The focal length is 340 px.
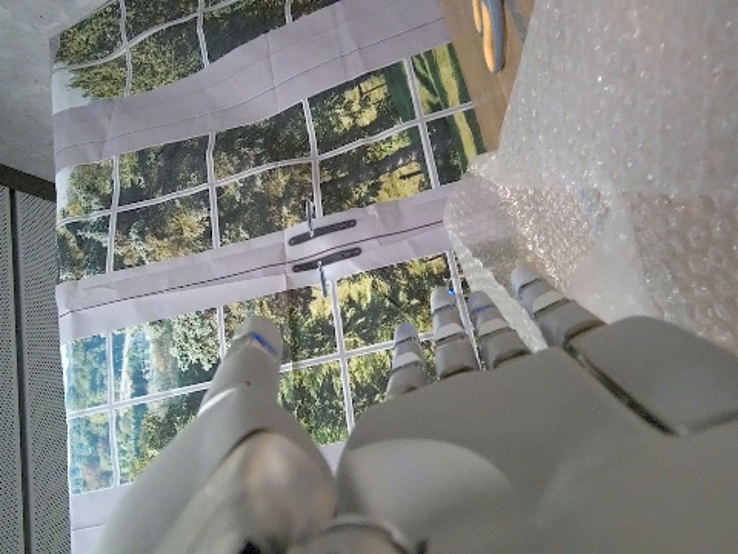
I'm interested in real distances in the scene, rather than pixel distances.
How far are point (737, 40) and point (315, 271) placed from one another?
52.2 cm

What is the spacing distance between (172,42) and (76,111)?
248 millimetres

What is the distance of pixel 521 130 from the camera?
235 mm

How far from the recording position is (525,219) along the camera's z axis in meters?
0.351

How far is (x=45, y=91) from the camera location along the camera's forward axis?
43.61 inches

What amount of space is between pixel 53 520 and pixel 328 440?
116.2cm

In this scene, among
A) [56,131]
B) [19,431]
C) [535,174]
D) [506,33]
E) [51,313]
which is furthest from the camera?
[51,313]

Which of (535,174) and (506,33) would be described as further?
(506,33)

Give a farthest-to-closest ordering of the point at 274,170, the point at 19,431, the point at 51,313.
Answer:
the point at 51,313 → the point at 19,431 → the point at 274,170

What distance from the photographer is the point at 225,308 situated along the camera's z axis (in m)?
0.592

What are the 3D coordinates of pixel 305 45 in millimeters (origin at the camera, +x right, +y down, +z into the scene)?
(-119, -404, 671)

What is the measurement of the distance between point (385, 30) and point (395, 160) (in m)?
0.233

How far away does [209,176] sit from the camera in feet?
2.173

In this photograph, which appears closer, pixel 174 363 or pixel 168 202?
pixel 174 363

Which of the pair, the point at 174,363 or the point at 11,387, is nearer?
the point at 174,363

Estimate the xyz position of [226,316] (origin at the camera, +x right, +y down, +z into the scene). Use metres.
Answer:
(-0.236, 0.061, 0.589)

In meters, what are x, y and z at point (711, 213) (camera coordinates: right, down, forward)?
(0.143, -0.024, 0.135)

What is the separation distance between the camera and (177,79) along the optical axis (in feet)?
2.475

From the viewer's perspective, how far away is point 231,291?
0.597 meters

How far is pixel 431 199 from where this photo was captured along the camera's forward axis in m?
0.554

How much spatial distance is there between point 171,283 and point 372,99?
0.462 metres

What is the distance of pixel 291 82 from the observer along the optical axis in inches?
26.38

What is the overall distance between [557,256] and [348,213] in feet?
1.133
